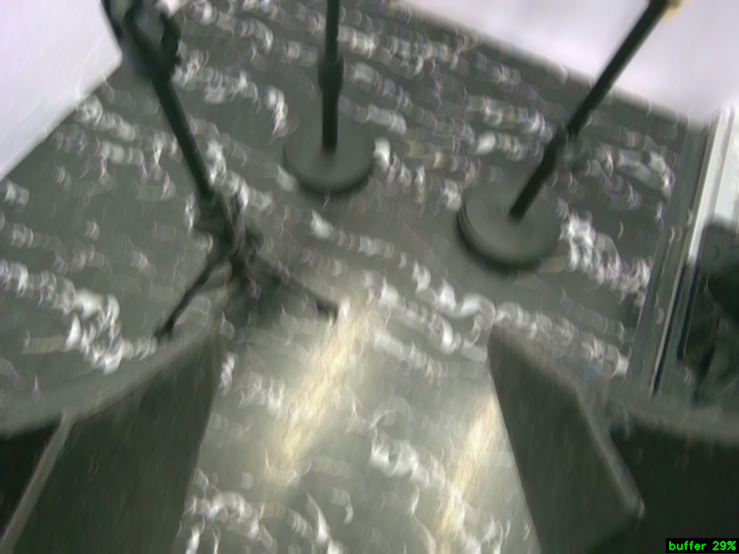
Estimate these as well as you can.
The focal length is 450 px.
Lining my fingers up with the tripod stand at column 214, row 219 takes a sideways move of ten centimetres to the left.
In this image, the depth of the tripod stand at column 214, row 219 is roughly thirty-two centimetres.
